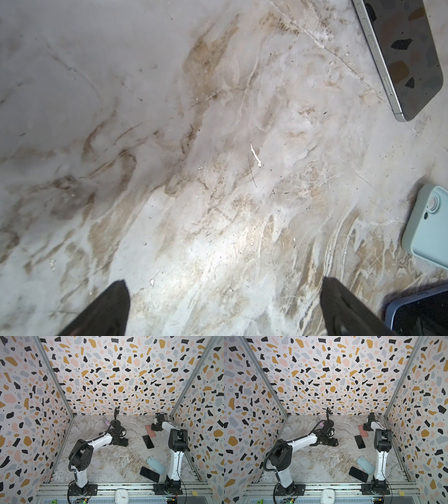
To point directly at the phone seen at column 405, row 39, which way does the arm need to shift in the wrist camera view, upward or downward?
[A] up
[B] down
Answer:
A
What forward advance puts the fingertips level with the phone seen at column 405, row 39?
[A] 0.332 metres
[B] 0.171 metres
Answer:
B
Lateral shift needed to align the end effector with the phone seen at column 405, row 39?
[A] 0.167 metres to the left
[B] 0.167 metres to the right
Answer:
B
